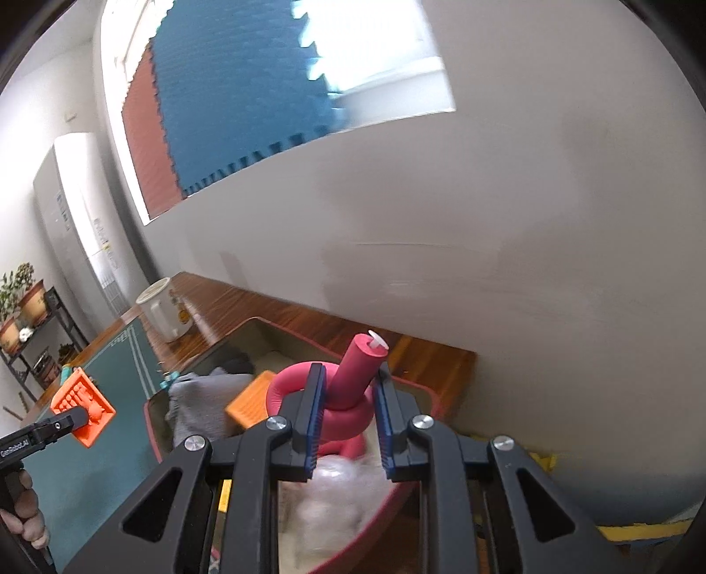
Point to the red-rimmed box. -> 151,434
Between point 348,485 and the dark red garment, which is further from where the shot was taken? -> not in view
Locate a pink knotted foam toy with one point. -> 353,375
Is a grey cloth in the frame? Reply YES or NO. -> YES
